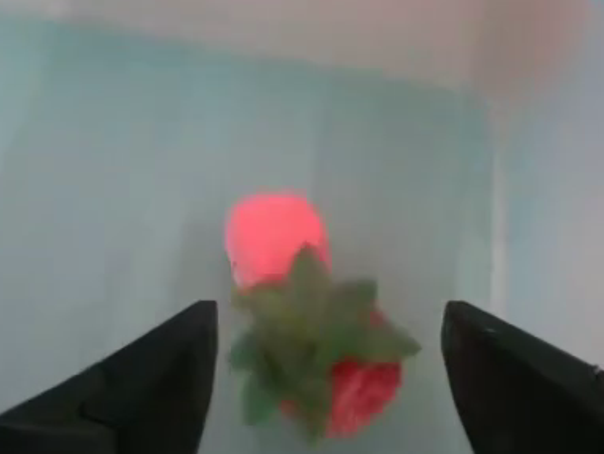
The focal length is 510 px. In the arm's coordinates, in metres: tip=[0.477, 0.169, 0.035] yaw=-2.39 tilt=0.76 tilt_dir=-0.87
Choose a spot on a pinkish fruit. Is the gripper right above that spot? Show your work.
Pinkish fruit: pixel (275, 236)
Where the gripper would land: (328, 332)
Error right in the picture ≈ -0.012 m
Error up in the picture ≈ 0.025 m
Picture right, in the arm's axes = (cos(yaw), sin(yaw)) = (cos(-2.39), sin(-2.39)) = (-0.731, -0.683)
Picture up, in the arm's axes = (-sin(yaw), cos(yaw)) = (0.683, -0.731)
Move = error right × picture right + error up × picture up = -0.012 × (-0.731, -0.683) + 0.025 × (0.683, -0.731) = (0.026, -0.010) m
Target = tip + move = (0.477, 0.169) + (0.026, -0.010) = (0.503, 0.159) m
Distance to move = √(0.026² + (-0.010)²) = 0.028 m
Lined up (within 0.02 m)? 0.028 ≥ 0.02, so no
